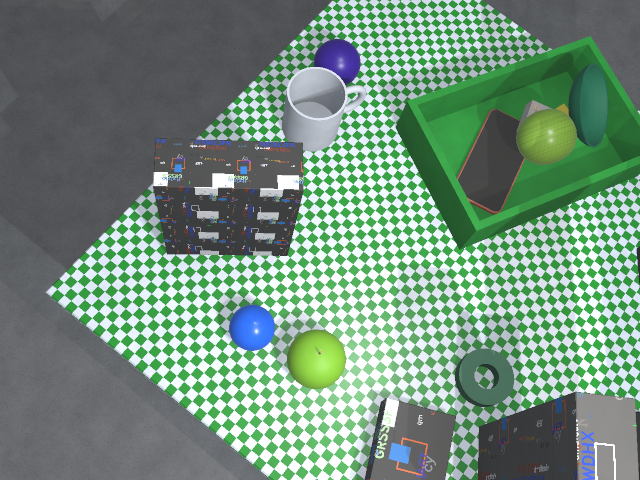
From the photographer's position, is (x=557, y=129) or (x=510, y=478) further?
(x=557, y=129)

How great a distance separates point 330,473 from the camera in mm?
932

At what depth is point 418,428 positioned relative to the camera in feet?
3.034

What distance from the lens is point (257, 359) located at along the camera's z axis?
3.177 feet

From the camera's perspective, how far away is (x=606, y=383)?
101.2 centimetres

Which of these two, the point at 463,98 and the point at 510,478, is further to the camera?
the point at 463,98

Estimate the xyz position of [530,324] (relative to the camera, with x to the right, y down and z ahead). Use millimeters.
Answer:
(280, 112, 1027)

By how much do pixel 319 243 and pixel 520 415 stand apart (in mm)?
346

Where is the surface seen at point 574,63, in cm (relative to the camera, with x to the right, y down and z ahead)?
(37.8, -26.2, 114.6)

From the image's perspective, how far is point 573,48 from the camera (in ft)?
3.594

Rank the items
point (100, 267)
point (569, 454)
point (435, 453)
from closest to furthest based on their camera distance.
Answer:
point (569, 454) → point (435, 453) → point (100, 267)

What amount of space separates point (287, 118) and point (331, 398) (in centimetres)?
37.1

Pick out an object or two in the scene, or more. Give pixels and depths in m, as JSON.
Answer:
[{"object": "phone", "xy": [492, 163], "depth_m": 1.090}, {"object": "ball", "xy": [252, 327], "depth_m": 0.924}]

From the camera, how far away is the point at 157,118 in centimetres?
178.6

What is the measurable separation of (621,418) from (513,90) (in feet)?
1.920

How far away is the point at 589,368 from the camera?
3.333 feet

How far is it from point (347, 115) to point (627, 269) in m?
0.446

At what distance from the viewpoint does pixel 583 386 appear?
39.64 inches
